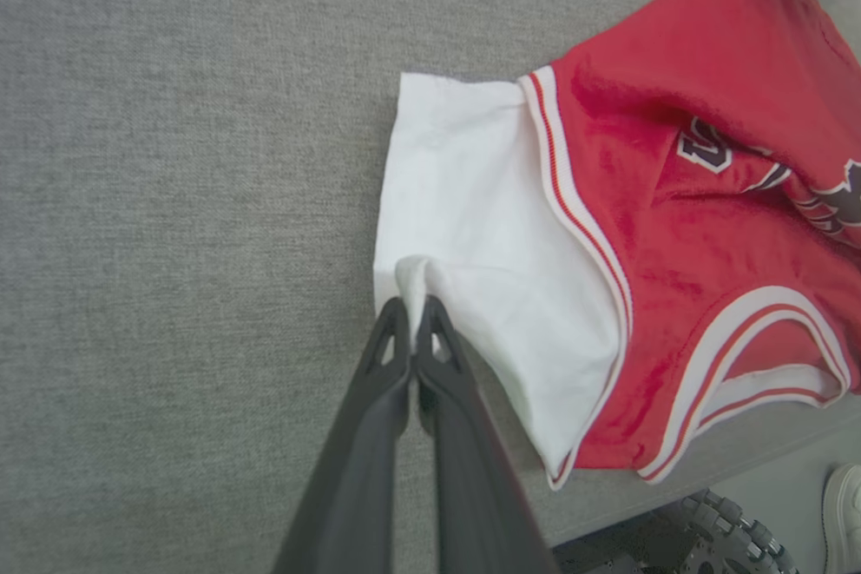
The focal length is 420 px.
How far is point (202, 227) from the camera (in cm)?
12.8
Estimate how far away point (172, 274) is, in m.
0.124
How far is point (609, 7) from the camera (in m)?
0.191
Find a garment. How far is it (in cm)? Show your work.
Position in the image: (706, 159)
Edges: (594, 37), (722, 420)
Size in pixels = sqrt((722 - 594)**2 + (420 - 37)**2) = 404 px
Actual size ~ 18.8 cm
Distance from the camera = focal length * actual size / size in pixels = 420 * 18.8 / 404 = 19.5 cm
